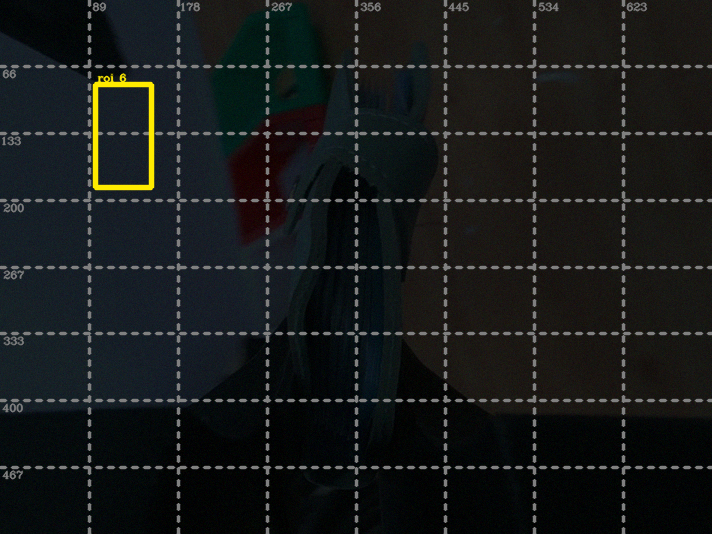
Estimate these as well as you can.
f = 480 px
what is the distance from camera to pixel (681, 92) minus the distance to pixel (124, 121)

Approximately -51.3 cm

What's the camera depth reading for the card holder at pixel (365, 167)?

Approximately 9.6 cm

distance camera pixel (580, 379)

Approximately 35.1 cm

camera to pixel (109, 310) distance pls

Approximately 69.8 cm

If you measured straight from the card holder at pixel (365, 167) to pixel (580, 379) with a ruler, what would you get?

Approximately 31.9 cm

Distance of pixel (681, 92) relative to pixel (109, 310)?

Approximately 71.2 cm

